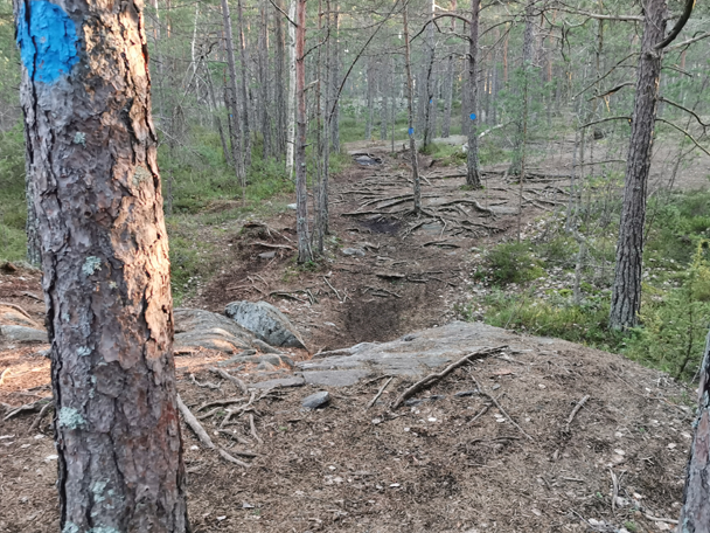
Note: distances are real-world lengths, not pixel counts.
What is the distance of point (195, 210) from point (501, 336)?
1268 cm

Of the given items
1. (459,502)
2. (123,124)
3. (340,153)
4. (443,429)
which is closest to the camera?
(123,124)

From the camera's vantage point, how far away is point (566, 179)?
53.2ft

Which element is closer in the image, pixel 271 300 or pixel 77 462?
pixel 77 462

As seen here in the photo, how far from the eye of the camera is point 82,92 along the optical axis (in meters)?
1.59

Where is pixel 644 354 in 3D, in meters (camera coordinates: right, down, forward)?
(3.84, 1.17, 6.10)

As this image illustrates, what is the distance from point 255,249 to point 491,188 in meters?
9.14

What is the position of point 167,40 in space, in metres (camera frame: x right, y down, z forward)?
(-6.48, -7.82, 16.05)

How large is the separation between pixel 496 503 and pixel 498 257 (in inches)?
329

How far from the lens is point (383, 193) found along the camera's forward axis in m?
17.1

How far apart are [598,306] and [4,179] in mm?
16106

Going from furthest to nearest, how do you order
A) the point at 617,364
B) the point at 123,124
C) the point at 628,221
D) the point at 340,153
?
1. the point at 340,153
2. the point at 628,221
3. the point at 617,364
4. the point at 123,124

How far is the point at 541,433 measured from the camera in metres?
3.68

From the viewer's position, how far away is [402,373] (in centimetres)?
476

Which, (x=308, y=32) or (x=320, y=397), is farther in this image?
(x=308, y=32)

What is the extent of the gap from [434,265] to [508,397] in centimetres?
749

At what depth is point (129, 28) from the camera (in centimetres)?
167

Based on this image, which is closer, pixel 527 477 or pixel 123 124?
pixel 123 124

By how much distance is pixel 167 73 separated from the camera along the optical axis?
53.9 feet

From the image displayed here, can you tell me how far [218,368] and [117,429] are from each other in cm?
319

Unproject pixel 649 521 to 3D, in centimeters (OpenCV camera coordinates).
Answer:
(182, 158, 283)

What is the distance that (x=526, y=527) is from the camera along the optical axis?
2708mm

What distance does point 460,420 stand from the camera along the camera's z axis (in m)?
3.92
